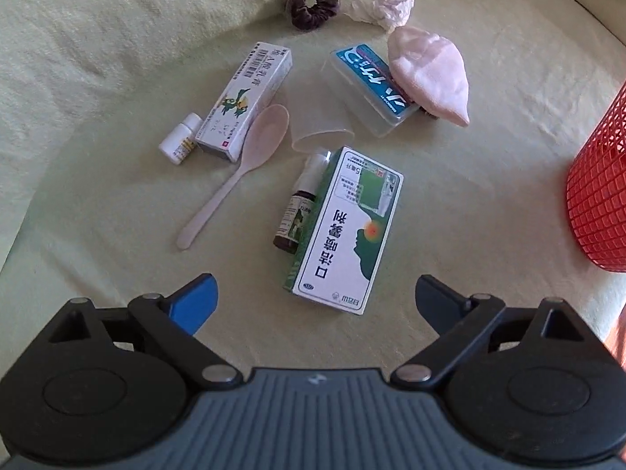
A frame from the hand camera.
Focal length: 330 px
Q1. If you cropped inward from the left edge of this photo, which would be cut off first, the small white bottle near <179, 138> or the dark scrunchie?
A1. The small white bottle

Q2. If this image loads line by line from the bottom up, which of the dark scrunchie or the small white bottle near <179, 138> appears on screen first?
A2. The small white bottle

Q3. Would recording the width of the small white bottle near <179, 138> in place of the width of the green-and-white medicine box near <346, 228> underestimate or overestimate the true width of the green-and-white medicine box near <346, 228>?
A3. Underestimate

Q4. Where would the small white bottle near <179, 138> land, top or bottom, once the image is given a quarter-turn clockwise?
A4. Top

